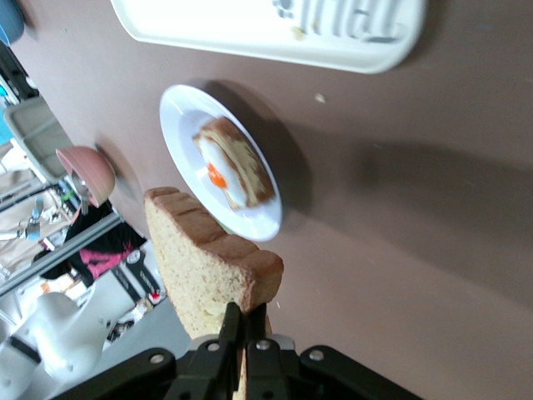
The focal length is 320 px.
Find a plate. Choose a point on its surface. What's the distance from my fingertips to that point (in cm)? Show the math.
Where the fingertips would meet: at (247, 318), depth ≈ 16.4 cm
Plate: at (187, 107), depth ≈ 38.3 cm
Forward = object depth - fingertip depth = 38.3 - 16.4 = 21.9 cm
Right of the fingertips ≈ -8.5 cm
Down from the fingertips ≈ -17.1 cm
Straight-line distance = √(forward² + right² + down²) = √(21.9² + (-8.5)² + (-17.1)²) = 29.1 cm
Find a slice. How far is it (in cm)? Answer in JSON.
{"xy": [211, 268], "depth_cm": 15.2}
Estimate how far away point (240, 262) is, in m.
0.141
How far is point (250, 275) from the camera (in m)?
0.134
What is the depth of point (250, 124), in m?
0.360
